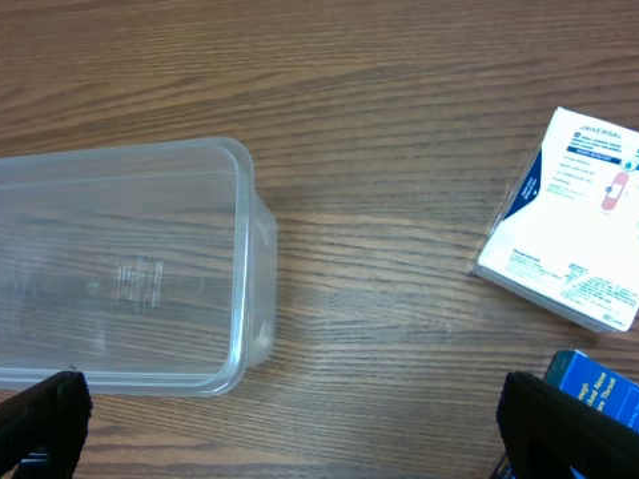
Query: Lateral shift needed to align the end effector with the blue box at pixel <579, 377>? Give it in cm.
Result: 15.5 cm right
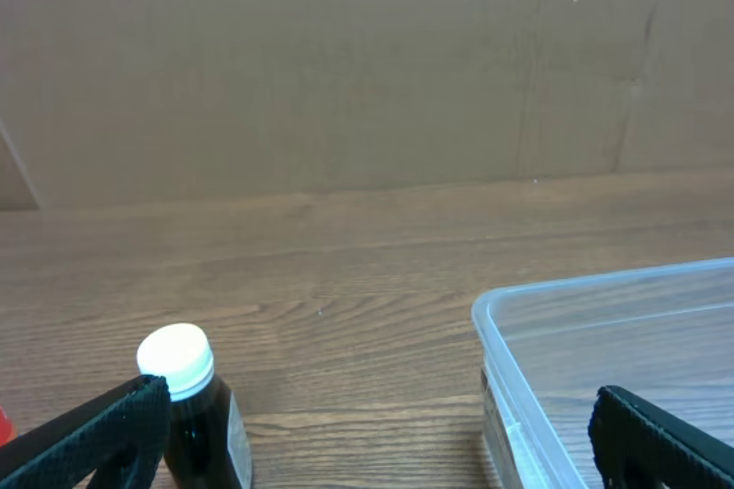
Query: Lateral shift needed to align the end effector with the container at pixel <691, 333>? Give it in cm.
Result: 19.6 cm right
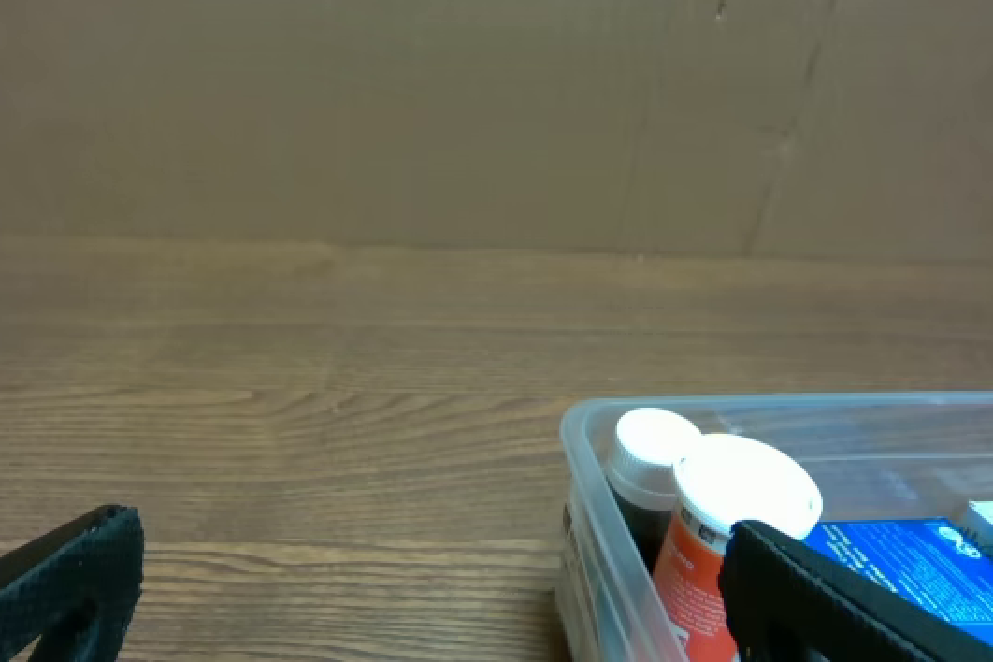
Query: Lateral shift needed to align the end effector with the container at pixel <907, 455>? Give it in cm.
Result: 21.9 cm right
